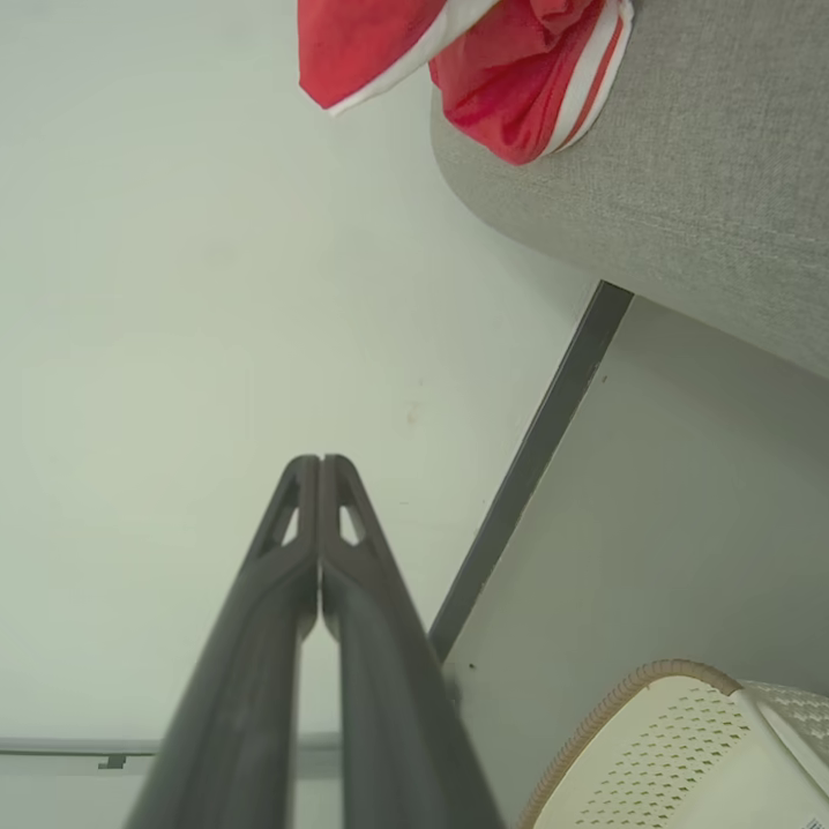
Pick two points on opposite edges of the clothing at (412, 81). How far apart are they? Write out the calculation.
True size ≈ 12.5 cm
Endpoints: (299, 81), (612, 81)
Size in pixels = 612 - 299 = 313 px
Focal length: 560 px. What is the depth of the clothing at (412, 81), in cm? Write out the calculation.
Distance = focal length · true size / size in pixels = 560 · 12.5 / 313 = 22.4 cm
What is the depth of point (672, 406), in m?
0.580
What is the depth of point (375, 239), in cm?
55.6
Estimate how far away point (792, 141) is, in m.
0.156
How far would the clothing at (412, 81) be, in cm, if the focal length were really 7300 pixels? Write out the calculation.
Distance = focal length · true size / size in pixels = 7300 · 12.5 / 313 = 291.5 cm
